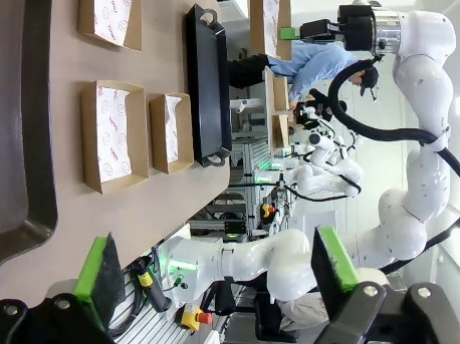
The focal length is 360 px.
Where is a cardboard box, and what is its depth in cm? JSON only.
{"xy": [136, 99], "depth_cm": 56.3}
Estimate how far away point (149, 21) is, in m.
0.674
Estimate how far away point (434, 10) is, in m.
3.481
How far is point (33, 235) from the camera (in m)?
0.325
